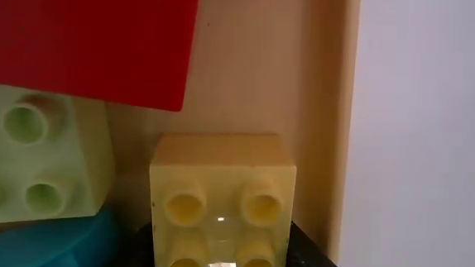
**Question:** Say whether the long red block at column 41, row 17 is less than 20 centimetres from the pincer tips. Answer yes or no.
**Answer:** yes

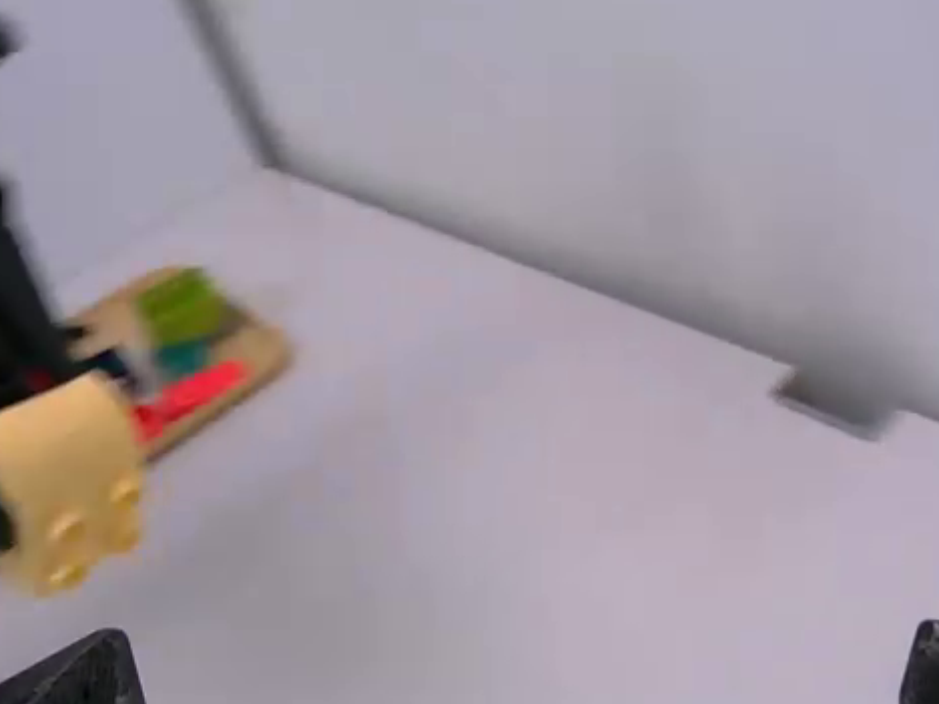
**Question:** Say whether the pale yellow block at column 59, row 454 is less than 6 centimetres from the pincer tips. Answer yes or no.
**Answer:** no

